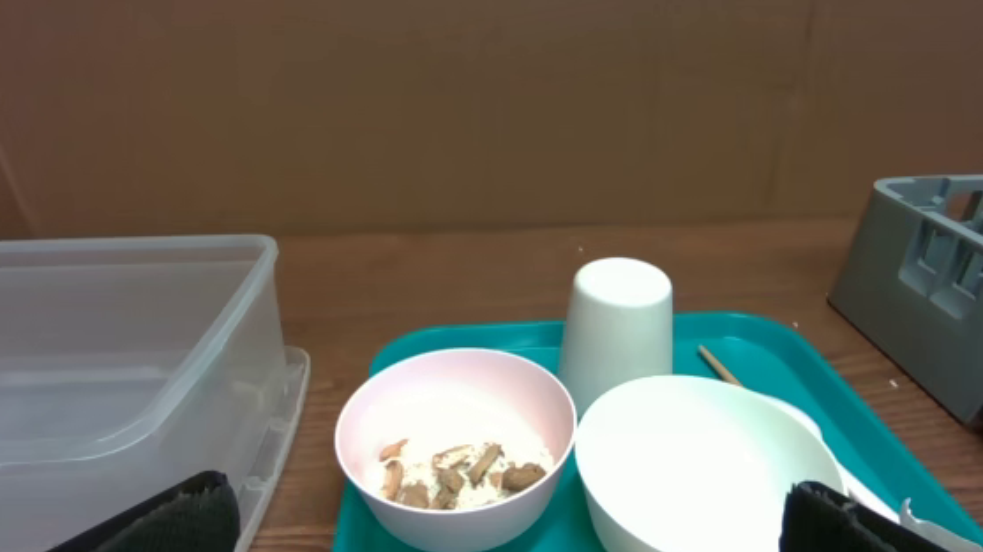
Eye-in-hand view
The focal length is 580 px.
Operator: How far ahead of the fingertips is the pink bowl near (454, 468), measured along the gripper's pointing direction?
Robot: 150 millimeters
Operator: Does the pink bowl near (454, 468) lie on the left-hand or right-hand side of the gripper?
Robot: left
